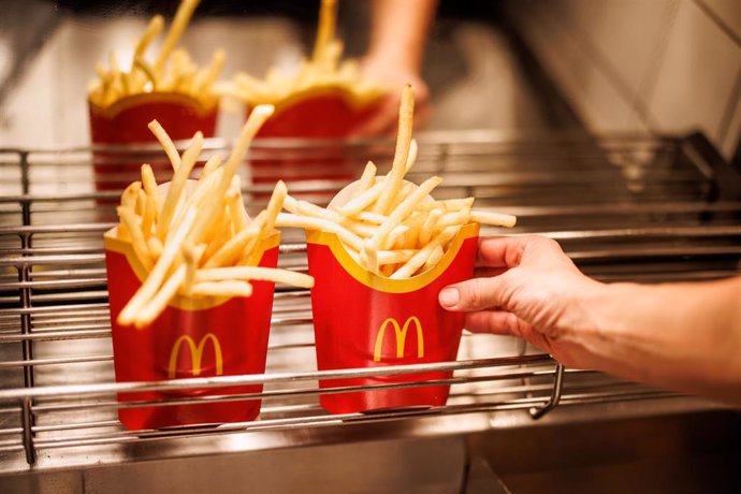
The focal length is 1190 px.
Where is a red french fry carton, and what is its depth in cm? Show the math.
Pixel: (383, 323)
Endpoints: (356, 411), (463, 227)
Size in the image = √((463 - 356)² + (411 - 227)²) = 213 px
Real size ≈ 13.5 cm
Depth = focal length · real size / size in the image = 1190 · 13.5 / 213 = 75.4 cm
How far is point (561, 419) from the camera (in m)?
0.853
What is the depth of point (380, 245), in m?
0.738
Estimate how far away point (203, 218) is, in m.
0.696
